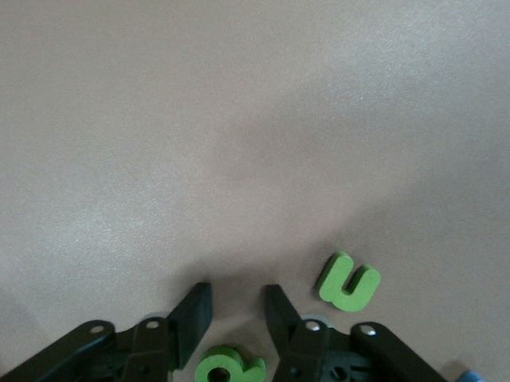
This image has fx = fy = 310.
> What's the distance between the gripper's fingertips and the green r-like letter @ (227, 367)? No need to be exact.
That's about 0.03 m.
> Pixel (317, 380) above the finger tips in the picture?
No.
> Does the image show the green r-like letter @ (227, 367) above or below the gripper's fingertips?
The green r-like letter @ (227, 367) appears below the gripper's fingertips in the image.
